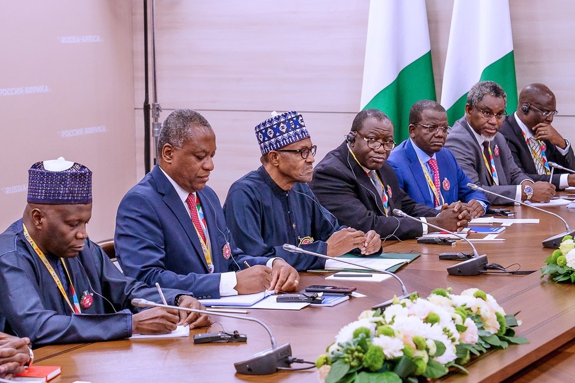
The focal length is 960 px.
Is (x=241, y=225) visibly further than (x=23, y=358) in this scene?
Yes

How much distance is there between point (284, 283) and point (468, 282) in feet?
2.14

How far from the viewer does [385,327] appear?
2.08 metres

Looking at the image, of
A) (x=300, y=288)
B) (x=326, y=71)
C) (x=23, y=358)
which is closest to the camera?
(x=23, y=358)

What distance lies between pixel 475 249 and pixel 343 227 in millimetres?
601

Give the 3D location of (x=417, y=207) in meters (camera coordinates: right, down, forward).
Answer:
(0.67, 0.08, 4.97)

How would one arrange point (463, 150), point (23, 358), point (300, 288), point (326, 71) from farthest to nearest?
point (326, 71) > point (463, 150) > point (300, 288) > point (23, 358)

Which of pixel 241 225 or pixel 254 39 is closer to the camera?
pixel 241 225

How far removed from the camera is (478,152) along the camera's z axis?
5823 mm

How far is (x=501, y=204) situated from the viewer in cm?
543

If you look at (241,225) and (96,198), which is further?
(96,198)

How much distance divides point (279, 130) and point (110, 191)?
3.89 meters

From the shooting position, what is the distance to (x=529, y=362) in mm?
2369

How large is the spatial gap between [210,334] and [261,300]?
0.44 m

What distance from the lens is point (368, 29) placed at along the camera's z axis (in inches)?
267

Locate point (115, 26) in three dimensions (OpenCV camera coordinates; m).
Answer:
(-1.35, -1.30, 7.53)

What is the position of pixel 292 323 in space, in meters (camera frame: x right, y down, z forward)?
(0.01, 0.39, 2.81)

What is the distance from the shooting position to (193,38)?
760cm

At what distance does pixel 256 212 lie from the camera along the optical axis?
3.94 m

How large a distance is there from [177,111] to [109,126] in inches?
161

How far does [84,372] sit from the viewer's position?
2396 millimetres

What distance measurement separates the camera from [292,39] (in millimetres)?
7311

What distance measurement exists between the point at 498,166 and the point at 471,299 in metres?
3.76
